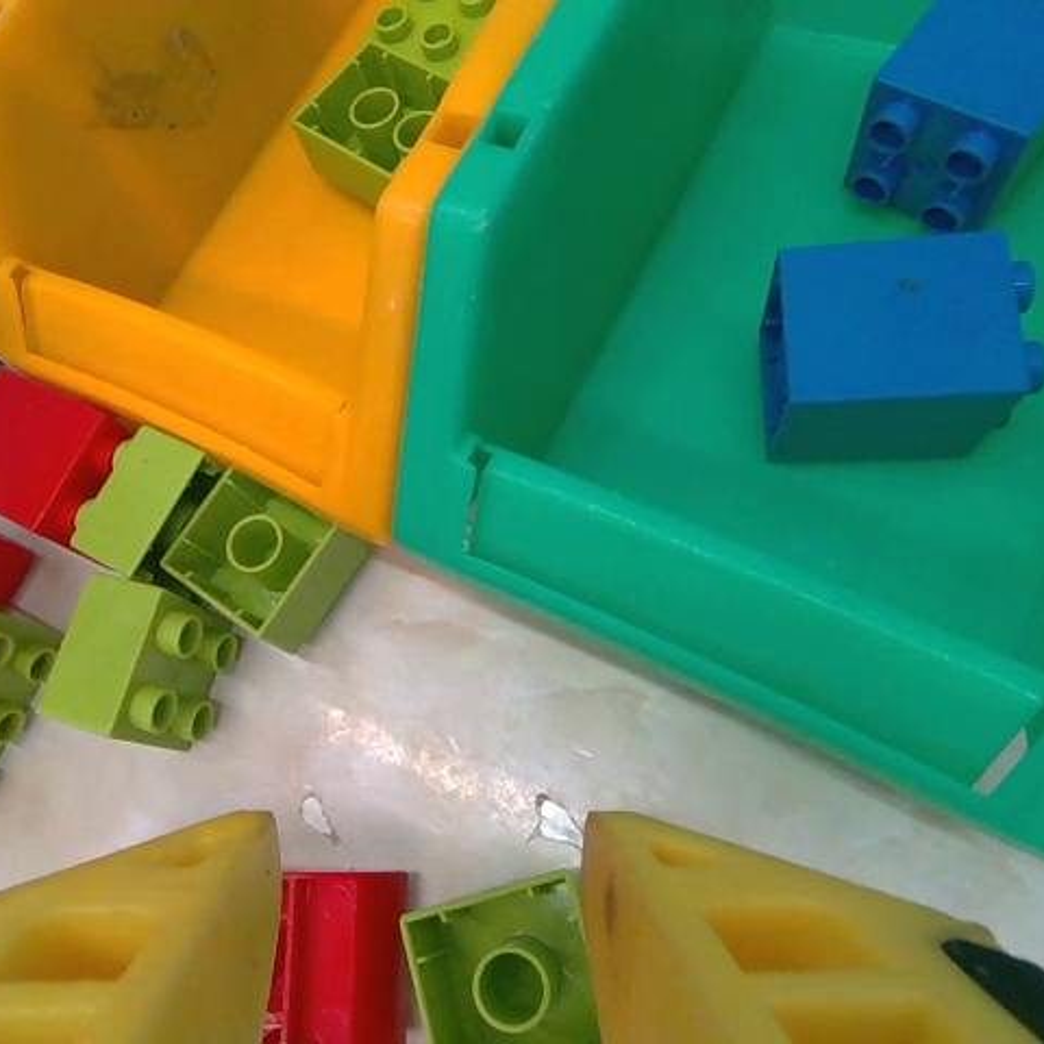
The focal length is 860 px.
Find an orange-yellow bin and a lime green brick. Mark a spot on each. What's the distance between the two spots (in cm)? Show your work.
Orange-yellow bin: at (172, 270), depth ≈ 23.8 cm
Lime green brick: at (144, 653), depth ≈ 17.4 cm
Difference in the image plane ≈ 9.9 cm
Depth difference = 23.8 - 17.4 = 6.4 cm
Straight-line distance = √(difference in the image plane² + depth difference²) = √(9.9² + 6.4²) = 11.8 cm
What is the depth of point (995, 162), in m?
0.163
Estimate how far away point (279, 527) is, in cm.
18.5
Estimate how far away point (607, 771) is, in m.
0.172
